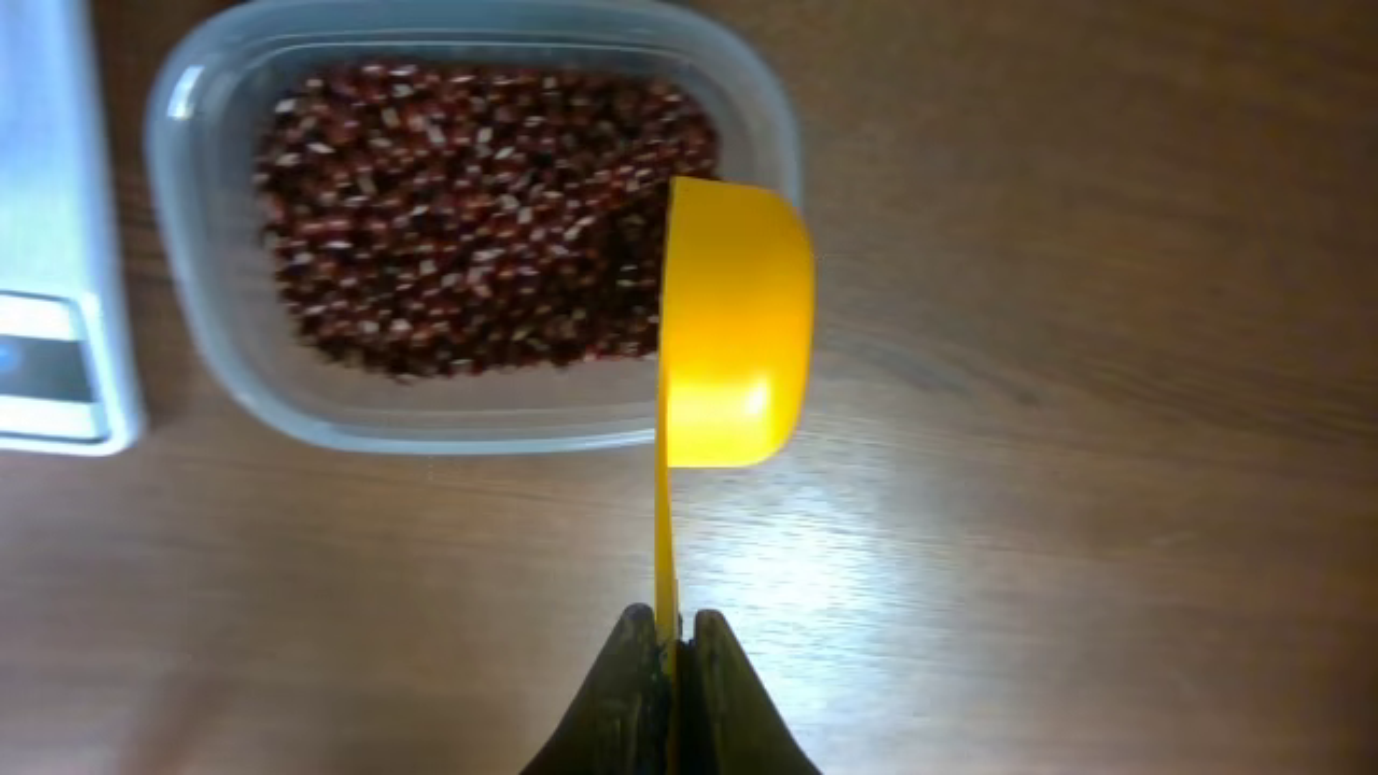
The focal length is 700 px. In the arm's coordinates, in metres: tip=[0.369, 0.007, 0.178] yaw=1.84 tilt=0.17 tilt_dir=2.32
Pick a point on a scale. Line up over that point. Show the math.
Scale: at (69, 386)
Where the gripper would land: (617, 339)
Error right in the image: about -0.185 m
Error up in the image: about -0.015 m
Image right, in the arm's axes = (cos(yaw), sin(yaw)) = (cos(1.84), sin(1.84)) = (-0.266, 0.964)
Image up, in the arm's axes = (-sin(yaw), cos(yaw)) = (-0.964, -0.266)
Move = error right * image right + error up * image up = -0.185 * (-0.266, 0.964) + (-0.015) * (-0.964, -0.266) = (0.064, -0.174) m
Target = tip + move = (0.369, 0.007) + (0.064, -0.174) = (0.433, -0.167) m
Length of the move = sqrt(0.064^2 + (-0.174)^2) = 0.185 m
Lined up before the move (within 0.02 m)? 0.185 >= 0.02, so no
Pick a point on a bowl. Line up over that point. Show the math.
Bowl: at (532, 410)
Where the gripper would land: (617, 339)
Error right in the image: about -0.028 m
Error up in the image: about -0.015 m
Image right, in the arm's axes = (cos(yaw), sin(yaw)) = (cos(1.84), sin(1.84)) = (-0.266, 0.964)
Image up, in the arm's axes = (-sin(yaw), cos(yaw)) = (-0.964, -0.266)
Move = error right * image right + error up * image up = -0.028 * (-0.266, 0.964) + (-0.015) * (-0.964, -0.266) = (0.022, -0.023) m
Target = tip + move = (0.369, 0.007) + (0.022, -0.023) = (0.391, -0.016) m
Length of the move = sqrt(0.022^2 + (-0.023)^2) = 0.032 m
Lined up before the move (within 0.02 m)? 0.032 >= 0.02, so no
